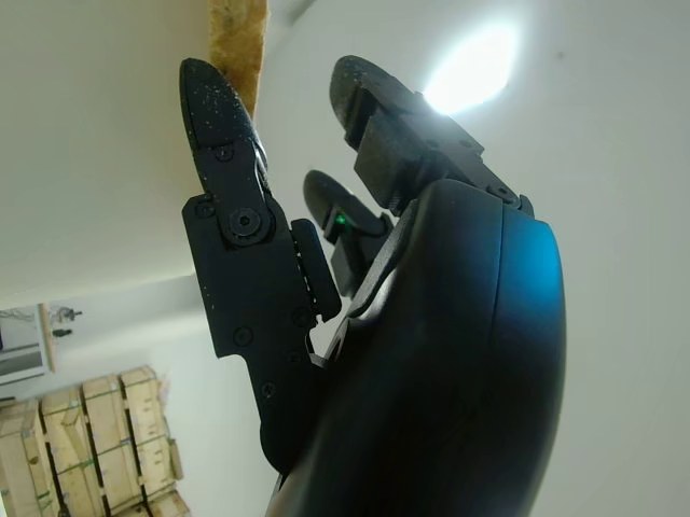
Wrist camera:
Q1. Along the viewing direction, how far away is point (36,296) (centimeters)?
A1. 12.2 cm

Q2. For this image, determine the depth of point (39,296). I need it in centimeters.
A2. 12.2 cm

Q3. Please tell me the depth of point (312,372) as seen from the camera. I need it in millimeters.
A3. 70 mm

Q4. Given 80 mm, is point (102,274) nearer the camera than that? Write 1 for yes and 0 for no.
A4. 0

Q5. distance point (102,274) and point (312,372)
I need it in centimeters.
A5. 11.0 cm

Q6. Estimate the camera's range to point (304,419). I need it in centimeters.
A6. 6.8 cm

